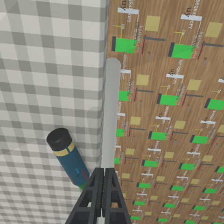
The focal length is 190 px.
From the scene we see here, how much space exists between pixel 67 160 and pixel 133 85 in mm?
933

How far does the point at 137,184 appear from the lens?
1.58 metres

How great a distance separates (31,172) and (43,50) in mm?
121

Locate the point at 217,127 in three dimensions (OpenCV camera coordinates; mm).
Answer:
(679, 100, 1174)

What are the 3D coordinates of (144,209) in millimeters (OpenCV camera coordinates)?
(319, 948, 1809)

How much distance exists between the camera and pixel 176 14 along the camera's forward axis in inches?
32.50

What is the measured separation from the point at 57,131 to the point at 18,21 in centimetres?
7.4

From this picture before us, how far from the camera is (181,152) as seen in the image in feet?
4.35

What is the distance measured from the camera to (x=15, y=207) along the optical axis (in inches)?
8.65

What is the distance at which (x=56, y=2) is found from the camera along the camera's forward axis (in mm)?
96

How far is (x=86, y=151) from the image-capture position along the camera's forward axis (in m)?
0.16

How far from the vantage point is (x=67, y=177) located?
18.0 centimetres

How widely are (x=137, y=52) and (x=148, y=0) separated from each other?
0.749ft

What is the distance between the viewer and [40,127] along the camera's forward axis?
5.73 inches

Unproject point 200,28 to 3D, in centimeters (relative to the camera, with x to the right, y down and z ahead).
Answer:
(40.8, -38.4, 85.0)

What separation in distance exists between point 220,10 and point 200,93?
0.42m

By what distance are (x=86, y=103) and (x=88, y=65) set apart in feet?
0.09

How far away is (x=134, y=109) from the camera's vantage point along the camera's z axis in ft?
3.73
